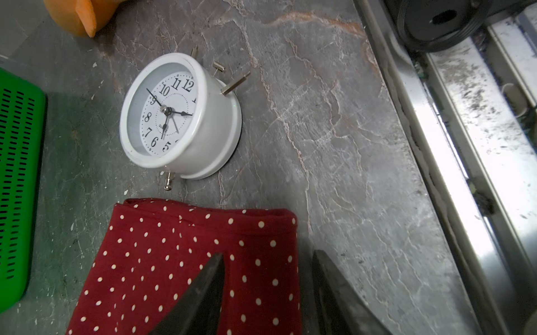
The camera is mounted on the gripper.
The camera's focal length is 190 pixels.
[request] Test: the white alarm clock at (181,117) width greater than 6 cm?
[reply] yes
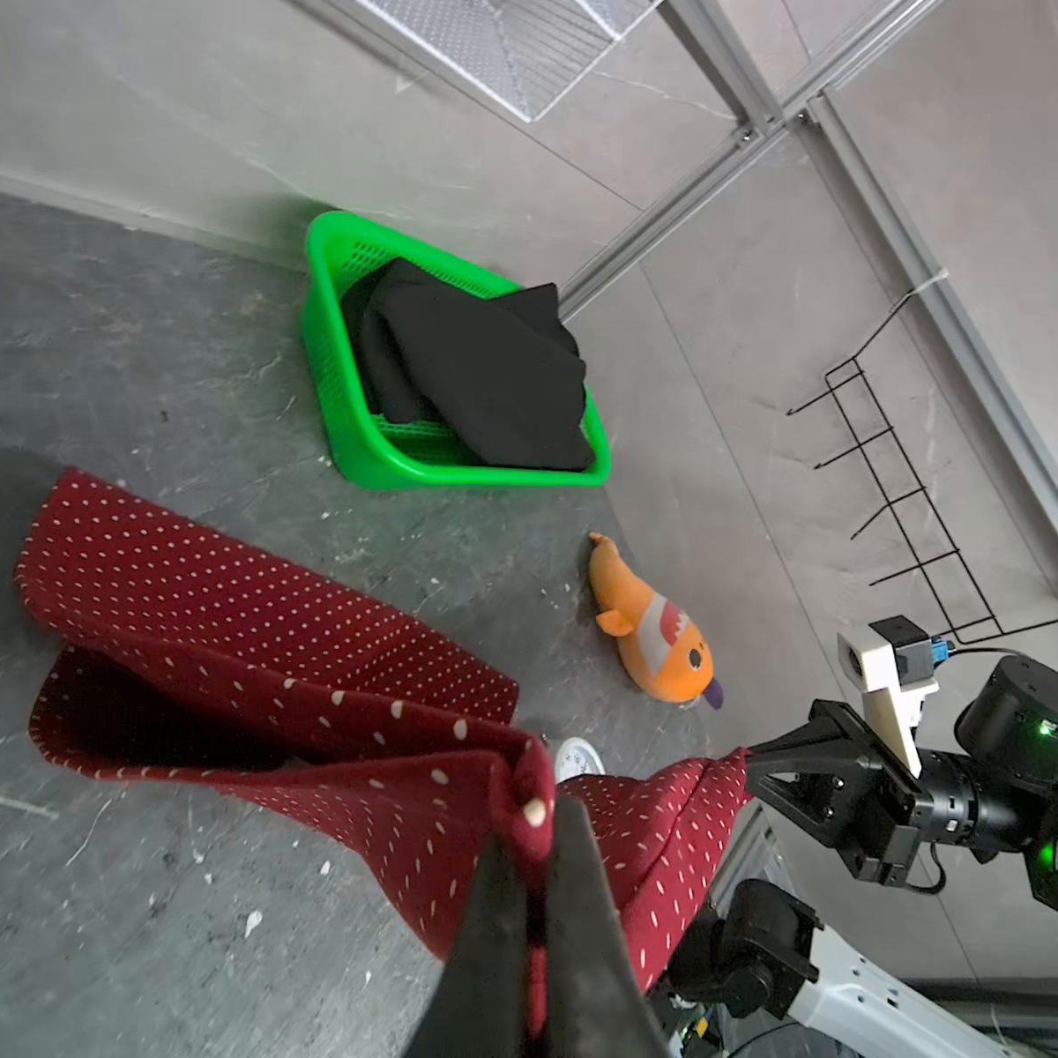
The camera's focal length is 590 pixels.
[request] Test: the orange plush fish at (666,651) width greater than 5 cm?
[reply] yes
